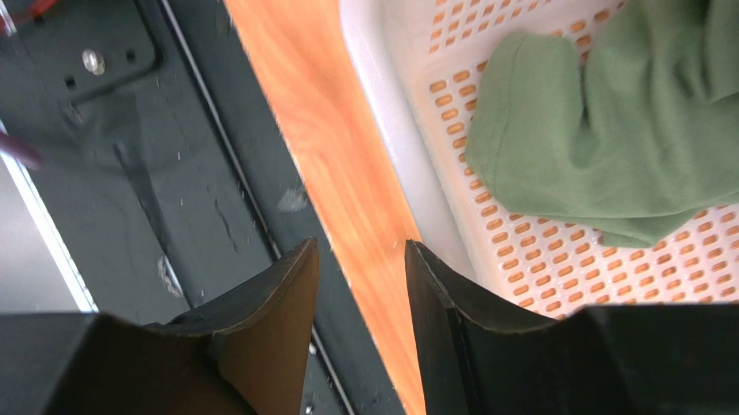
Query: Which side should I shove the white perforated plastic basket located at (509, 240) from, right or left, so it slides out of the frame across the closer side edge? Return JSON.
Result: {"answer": "left"}
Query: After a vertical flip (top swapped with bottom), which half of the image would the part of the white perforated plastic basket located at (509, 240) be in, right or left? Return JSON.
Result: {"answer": "right"}
